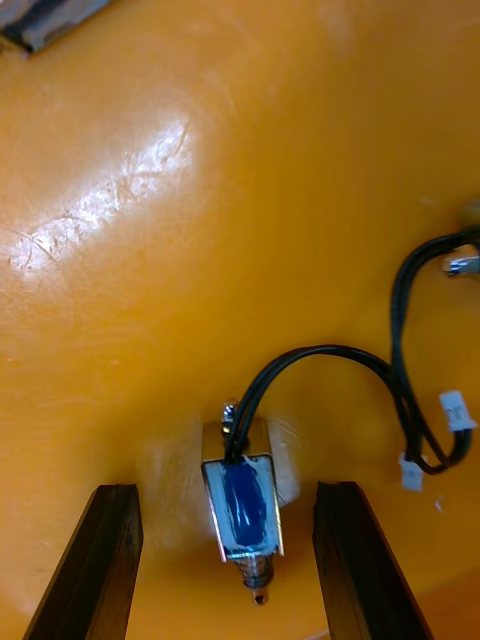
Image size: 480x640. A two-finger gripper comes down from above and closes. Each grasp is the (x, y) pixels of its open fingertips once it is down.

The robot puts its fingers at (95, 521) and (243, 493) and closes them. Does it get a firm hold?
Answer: No

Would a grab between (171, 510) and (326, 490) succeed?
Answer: Yes

